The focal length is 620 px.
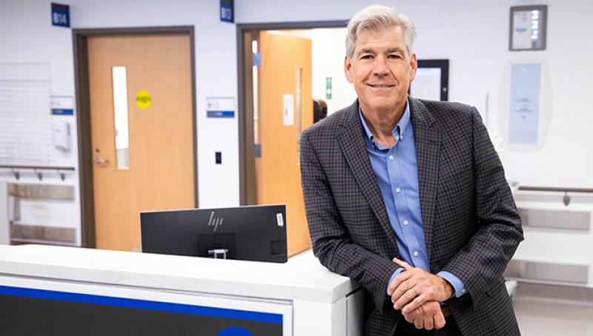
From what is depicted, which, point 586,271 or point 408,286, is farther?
point 586,271

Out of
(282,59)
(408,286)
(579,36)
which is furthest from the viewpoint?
(282,59)

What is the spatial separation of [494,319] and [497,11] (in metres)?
3.43

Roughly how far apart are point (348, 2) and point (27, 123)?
317 cm

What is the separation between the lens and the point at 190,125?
5367 millimetres

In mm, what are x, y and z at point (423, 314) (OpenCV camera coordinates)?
(277, 320, 1349)

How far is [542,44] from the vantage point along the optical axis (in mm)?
4316

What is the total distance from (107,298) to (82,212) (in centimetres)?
443

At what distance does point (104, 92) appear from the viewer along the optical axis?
556 centimetres

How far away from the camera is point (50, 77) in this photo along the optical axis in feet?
18.3

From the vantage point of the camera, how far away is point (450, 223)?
4.84 feet

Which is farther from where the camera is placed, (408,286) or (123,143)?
(123,143)

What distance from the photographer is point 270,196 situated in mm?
5480

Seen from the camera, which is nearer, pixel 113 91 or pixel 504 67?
pixel 504 67

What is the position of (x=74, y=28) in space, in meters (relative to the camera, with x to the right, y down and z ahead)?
(-1.95, -1.23, 5.45)

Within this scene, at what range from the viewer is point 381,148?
5.06ft

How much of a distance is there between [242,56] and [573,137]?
2.58 m

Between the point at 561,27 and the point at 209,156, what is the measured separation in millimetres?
2869

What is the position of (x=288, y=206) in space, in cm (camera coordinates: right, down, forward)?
(-7, 36, 575)

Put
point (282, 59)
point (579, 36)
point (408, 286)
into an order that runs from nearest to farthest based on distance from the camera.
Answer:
1. point (408, 286)
2. point (579, 36)
3. point (282, 59)

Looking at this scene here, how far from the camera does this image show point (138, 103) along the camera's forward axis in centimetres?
547

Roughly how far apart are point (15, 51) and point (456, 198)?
5291 millimetres

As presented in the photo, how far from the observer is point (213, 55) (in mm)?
5137
